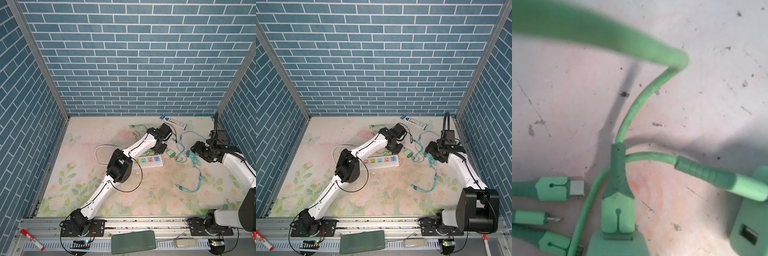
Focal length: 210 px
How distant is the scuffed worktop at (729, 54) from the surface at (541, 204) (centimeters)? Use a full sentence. The scuffed worktop at (729, 54) lies at a distance from the surface at (541, 204) of about 11.1 cm.
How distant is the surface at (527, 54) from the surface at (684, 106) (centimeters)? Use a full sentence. The surface at (527, 54) lies at a distance from the surface at (684, 106) of about 7.7 cm.
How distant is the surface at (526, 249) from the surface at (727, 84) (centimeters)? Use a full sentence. The surface at (526, 249) lies at a distance from the surface at (727, 84) of about 12.4 cm.
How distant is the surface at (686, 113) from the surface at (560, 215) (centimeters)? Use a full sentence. The surface at (686, 113) lies at a distance from the surface at (560, 215) of about 7.7 cm.
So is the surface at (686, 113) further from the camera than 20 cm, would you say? No
